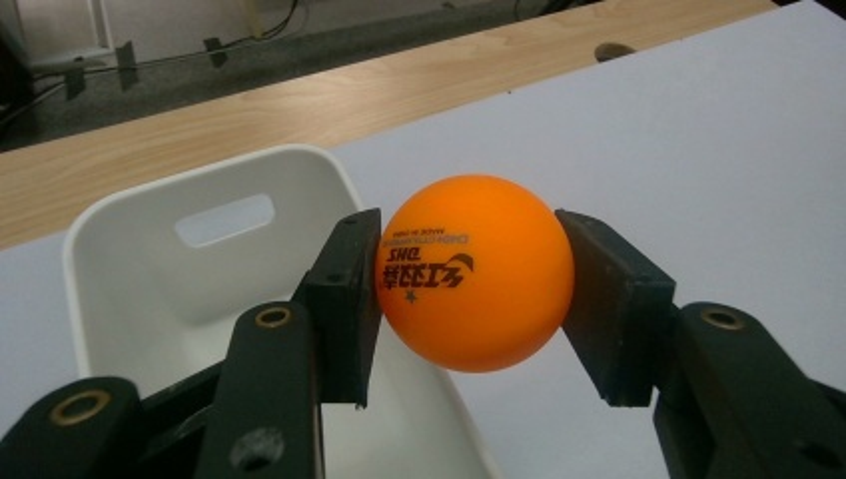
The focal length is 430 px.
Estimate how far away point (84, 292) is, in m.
0.142
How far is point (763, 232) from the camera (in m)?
0.296
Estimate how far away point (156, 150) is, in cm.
32.1
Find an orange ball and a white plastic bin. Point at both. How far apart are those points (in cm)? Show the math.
Orange ball: at (473, 254), depth ≈ 8.2 cm
White plastic bin: at (194, 246), depth ≈ 19.3 cm
Difference in the image plane ≈ 11.2 cm
Depth difference = 19.3 − 8.2 = 11.1 cm
Total distance = √(difference in the image plane² + depth difference²) = √(11.2² + 11.1²) = 15.8 cm
